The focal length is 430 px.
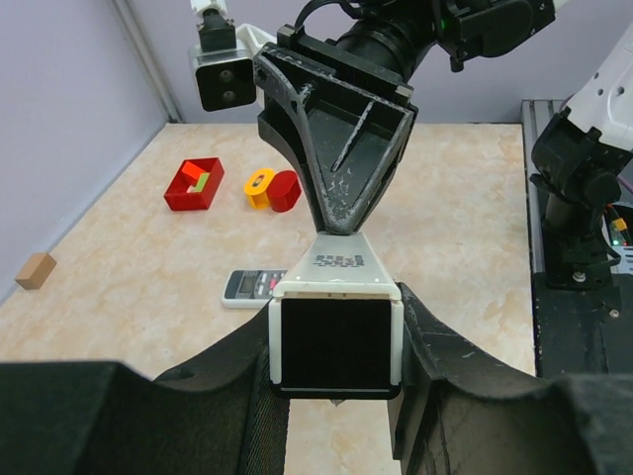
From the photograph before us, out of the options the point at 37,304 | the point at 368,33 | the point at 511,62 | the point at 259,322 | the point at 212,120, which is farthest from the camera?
the point at 212,120

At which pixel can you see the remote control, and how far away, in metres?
(253, 285), 0.542 metres

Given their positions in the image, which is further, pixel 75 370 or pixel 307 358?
pixel 307 358

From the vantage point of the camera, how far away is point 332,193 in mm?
228

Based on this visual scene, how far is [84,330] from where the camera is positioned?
0.570 metres

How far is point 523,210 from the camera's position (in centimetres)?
56.1

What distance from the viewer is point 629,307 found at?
1.401 feet

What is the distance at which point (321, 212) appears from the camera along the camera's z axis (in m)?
0.243

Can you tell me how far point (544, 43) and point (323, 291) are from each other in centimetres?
74.7

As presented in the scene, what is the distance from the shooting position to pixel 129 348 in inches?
21.02

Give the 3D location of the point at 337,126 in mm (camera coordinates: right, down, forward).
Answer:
(13, -65, 250)

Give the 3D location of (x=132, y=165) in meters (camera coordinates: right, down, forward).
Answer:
(-0.349, -0.136, 0.834)

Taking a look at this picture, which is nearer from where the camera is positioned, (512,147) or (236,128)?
(512,147)

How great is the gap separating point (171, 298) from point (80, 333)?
0.120 meters

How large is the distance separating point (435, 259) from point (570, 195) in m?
0.171

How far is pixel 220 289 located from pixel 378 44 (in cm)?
39.0

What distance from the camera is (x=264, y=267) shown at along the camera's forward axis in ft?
1.911

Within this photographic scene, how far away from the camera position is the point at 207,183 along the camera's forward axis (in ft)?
2.299

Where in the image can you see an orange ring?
[260, 186]
